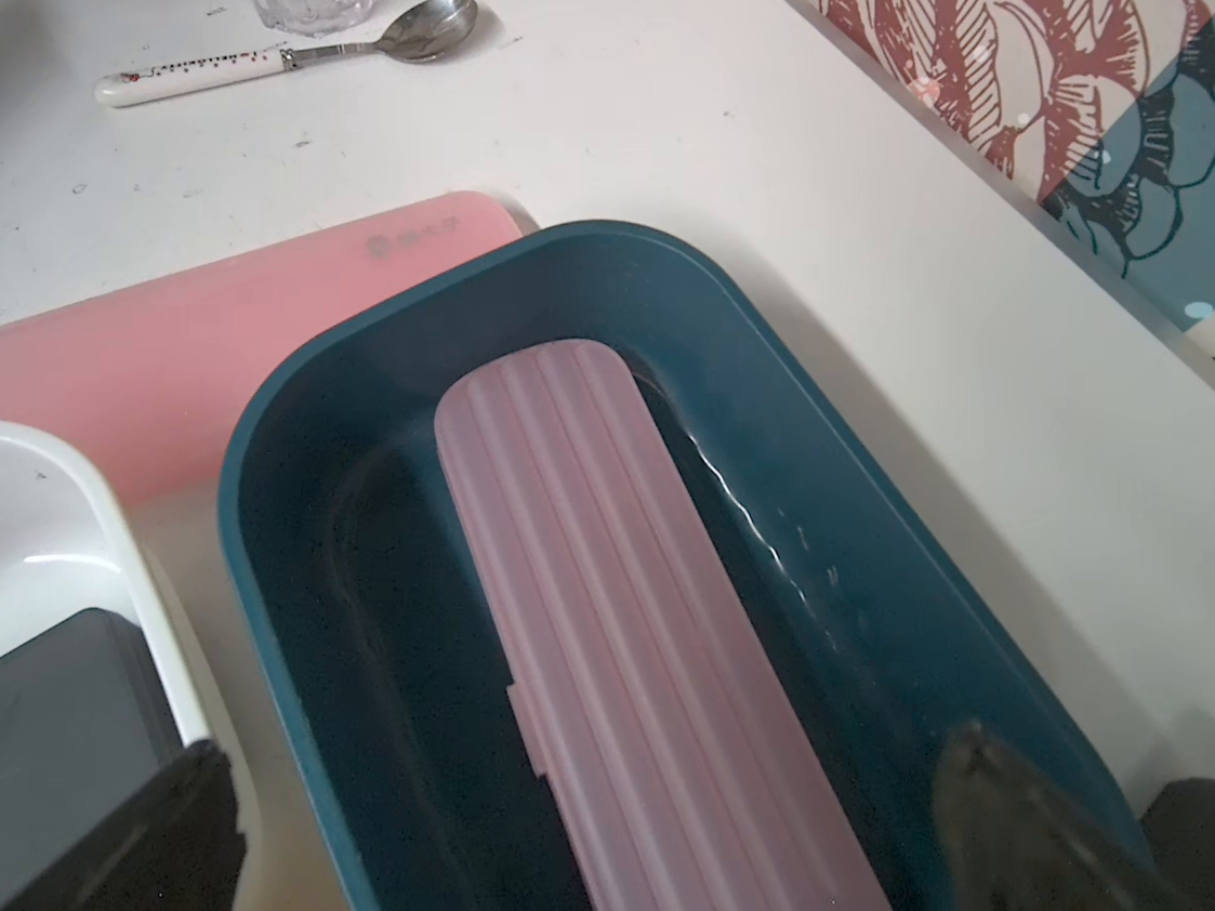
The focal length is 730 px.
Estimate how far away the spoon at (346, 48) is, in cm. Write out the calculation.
Real size ≈ 17.4 cm
Edges: (108, 106), (477, 17)
Apparent size = √((477 - 108)² + (106 - 17)²) = 380 px
Distance from the camera = focal length · real size / apparent size = 730 · 17.4 / 380 = 33.4 cm
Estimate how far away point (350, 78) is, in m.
0.357
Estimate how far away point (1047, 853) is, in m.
0.075
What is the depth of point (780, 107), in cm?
37.3
